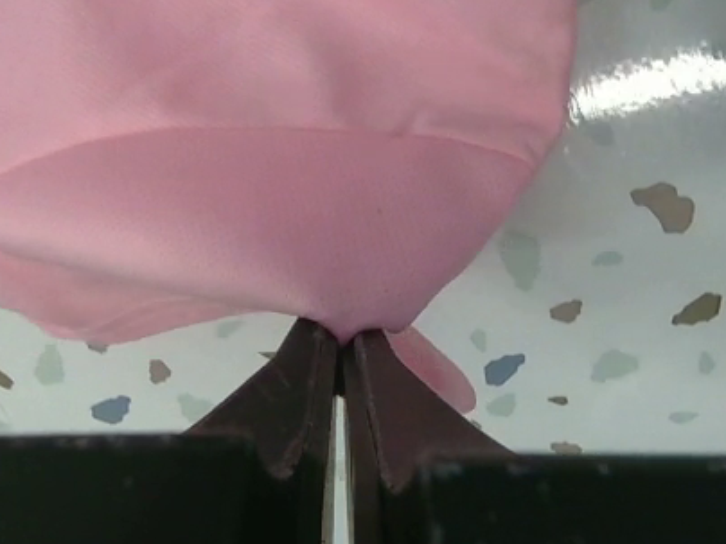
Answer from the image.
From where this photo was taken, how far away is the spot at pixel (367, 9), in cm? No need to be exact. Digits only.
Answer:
17
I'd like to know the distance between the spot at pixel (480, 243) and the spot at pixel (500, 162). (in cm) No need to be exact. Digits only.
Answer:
2
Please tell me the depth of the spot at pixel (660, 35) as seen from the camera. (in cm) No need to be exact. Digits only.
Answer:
18
